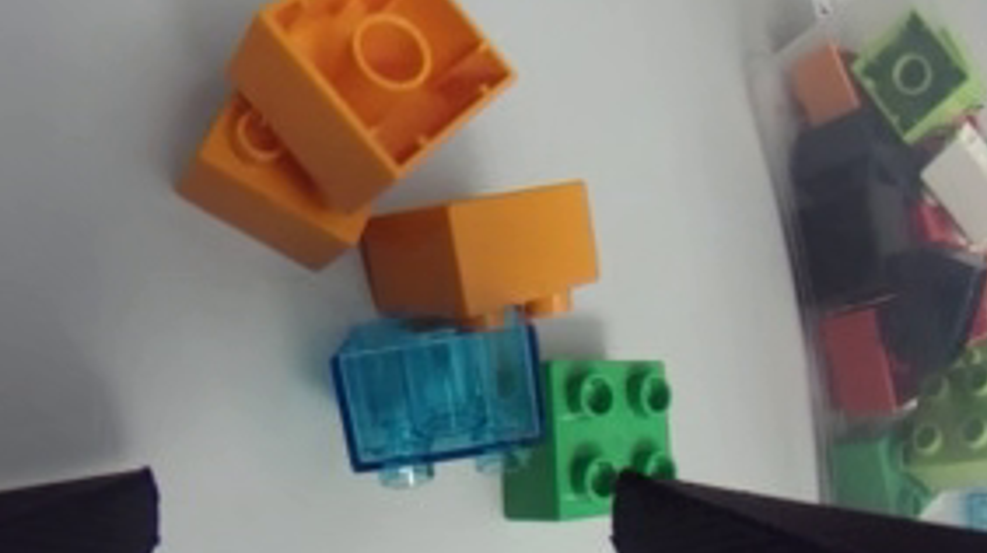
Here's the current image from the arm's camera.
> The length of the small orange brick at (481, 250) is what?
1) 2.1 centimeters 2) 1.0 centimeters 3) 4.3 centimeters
3)
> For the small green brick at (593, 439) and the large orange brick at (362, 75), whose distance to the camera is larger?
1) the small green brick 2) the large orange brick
1)
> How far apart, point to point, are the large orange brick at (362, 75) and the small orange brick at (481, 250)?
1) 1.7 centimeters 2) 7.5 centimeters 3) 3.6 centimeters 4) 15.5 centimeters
3)
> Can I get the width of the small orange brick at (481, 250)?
2.2 centimeters.
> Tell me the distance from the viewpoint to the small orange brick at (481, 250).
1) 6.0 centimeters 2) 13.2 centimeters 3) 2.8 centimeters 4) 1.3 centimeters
2)
